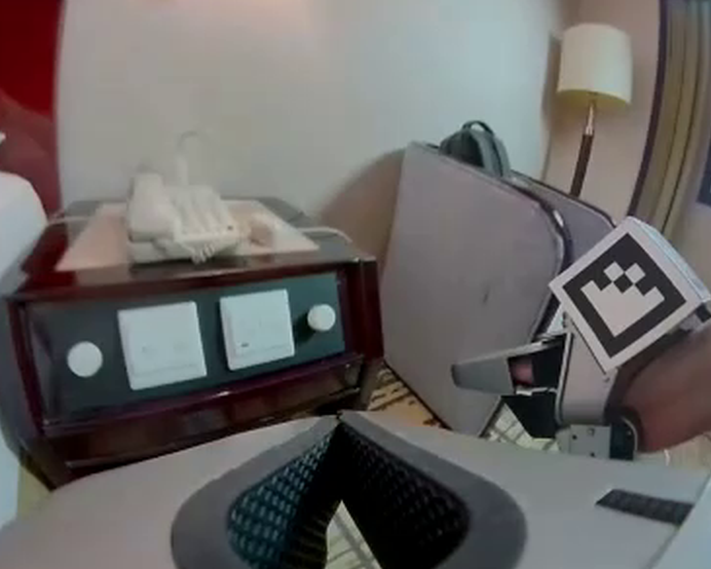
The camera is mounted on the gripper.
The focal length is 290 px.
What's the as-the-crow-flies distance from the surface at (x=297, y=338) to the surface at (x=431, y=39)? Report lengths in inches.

~42.6 in.

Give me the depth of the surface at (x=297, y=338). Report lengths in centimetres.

~39.7 cm.

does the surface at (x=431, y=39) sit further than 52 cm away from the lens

Yes.

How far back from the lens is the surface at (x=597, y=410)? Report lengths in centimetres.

~13.4 cm.

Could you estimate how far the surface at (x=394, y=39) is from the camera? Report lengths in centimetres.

~75.8 cm.

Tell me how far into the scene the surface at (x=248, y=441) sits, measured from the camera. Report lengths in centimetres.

~9.1 cm.

